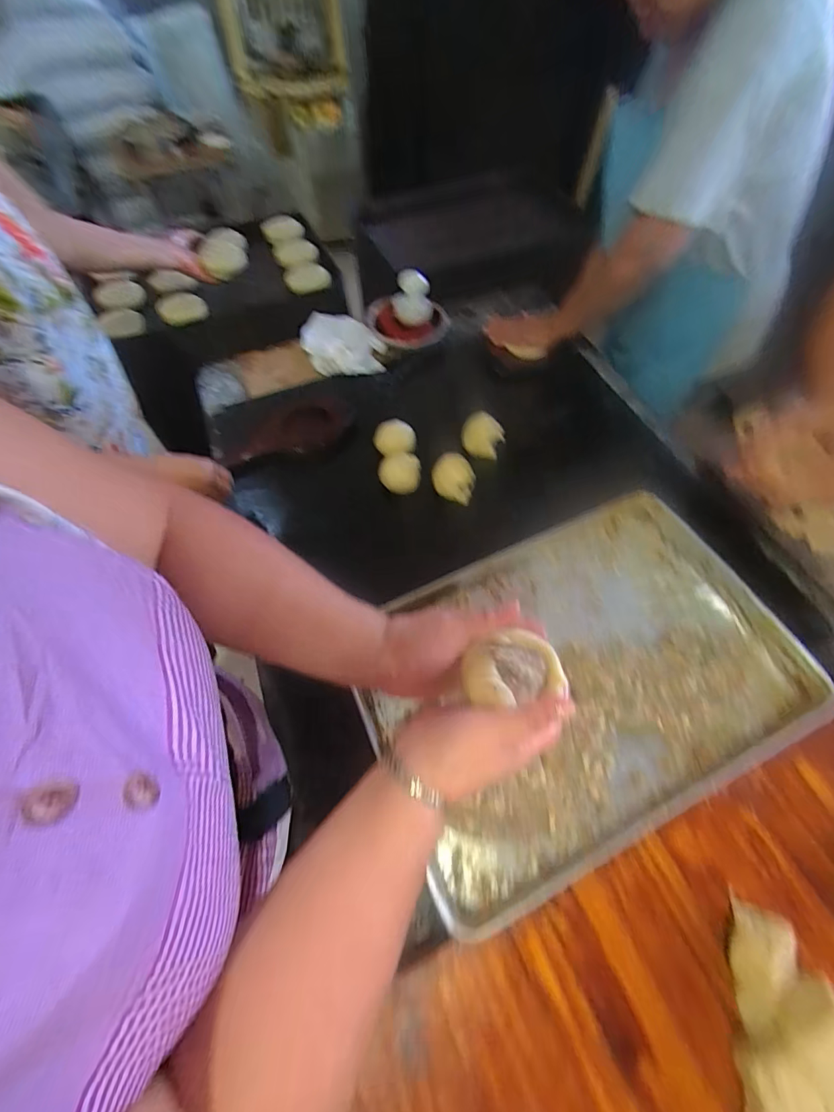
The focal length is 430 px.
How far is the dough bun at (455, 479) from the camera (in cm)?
78.8
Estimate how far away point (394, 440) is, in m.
0.81
